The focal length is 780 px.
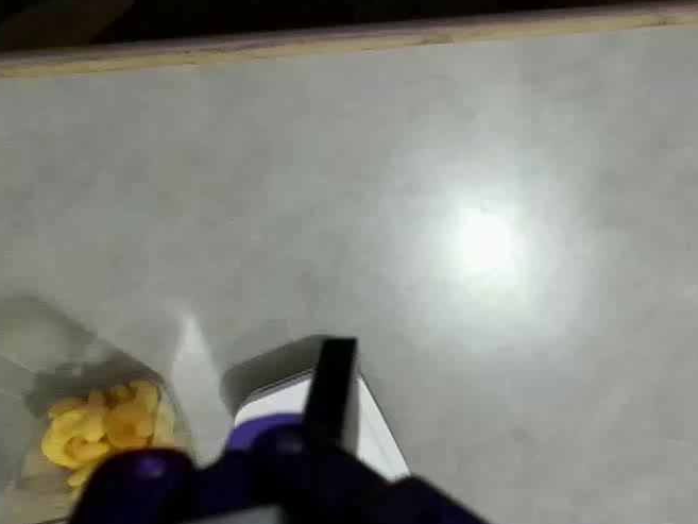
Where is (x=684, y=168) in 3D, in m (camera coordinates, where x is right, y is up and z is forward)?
(0.248, 0.069, 0.555)

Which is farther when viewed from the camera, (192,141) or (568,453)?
(568,453)

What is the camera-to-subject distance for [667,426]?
66.5 centimetres

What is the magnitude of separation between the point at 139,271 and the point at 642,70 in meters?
0.376

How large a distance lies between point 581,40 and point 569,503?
418 millimetres

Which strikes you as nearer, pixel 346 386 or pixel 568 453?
pixel 346 386

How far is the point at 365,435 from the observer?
63.2 cm

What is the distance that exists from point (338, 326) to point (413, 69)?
0.661ft

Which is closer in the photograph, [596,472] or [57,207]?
[57,207]

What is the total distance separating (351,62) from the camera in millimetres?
508

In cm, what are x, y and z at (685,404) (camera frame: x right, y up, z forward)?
(29.6, -12.5, 65.6)

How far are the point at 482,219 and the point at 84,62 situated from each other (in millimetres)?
281

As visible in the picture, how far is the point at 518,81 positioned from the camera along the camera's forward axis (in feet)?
1.705

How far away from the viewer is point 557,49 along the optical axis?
0.511 m

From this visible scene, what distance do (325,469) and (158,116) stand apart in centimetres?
44.3

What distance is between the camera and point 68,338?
58.8 centimetres

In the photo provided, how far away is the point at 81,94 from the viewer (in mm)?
510

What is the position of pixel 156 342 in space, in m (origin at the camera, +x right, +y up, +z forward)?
(-0.140, -0.060, 0.594)

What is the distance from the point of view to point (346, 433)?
12.9cm

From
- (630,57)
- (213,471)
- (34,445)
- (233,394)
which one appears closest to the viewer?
(213,471)

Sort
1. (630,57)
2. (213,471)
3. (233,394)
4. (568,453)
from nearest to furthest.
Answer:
1. (213,471)
2. (630,57)
3. (233,394)
4. (568,453)

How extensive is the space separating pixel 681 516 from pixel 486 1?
33.04 inches

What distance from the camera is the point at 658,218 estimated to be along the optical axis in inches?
22.55
